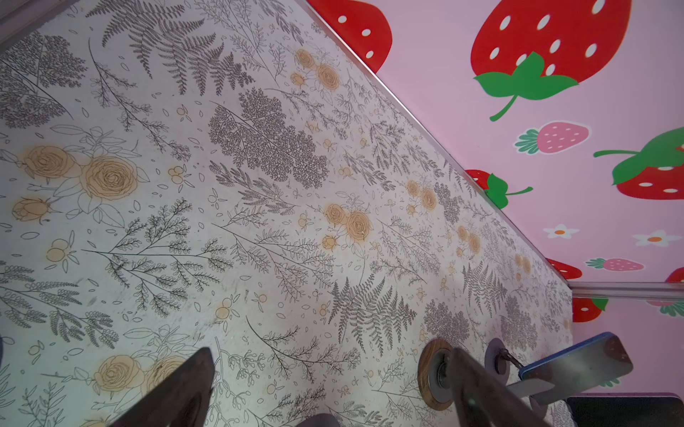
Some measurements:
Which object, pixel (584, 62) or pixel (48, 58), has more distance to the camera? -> Pixel (584, 62)
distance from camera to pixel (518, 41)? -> 34.1 cm
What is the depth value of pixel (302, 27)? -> 36.3 cm
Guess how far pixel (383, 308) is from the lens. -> 35.1 cm
